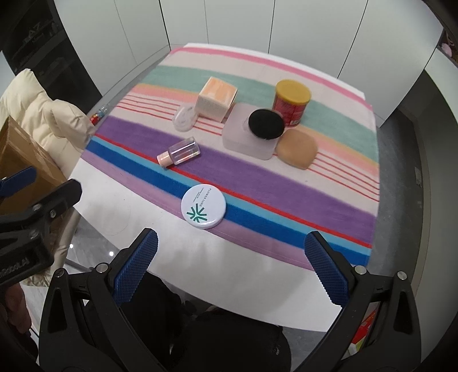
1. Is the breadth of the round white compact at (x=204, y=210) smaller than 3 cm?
No
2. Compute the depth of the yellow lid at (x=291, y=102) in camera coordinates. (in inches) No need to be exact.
About 9 in
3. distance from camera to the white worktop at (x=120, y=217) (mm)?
About 222 mm
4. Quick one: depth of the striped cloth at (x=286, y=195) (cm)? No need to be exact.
About 23 cm
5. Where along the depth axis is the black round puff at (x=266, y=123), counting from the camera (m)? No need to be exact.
About 0.23 m
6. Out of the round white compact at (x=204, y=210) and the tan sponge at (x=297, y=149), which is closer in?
The round white compact
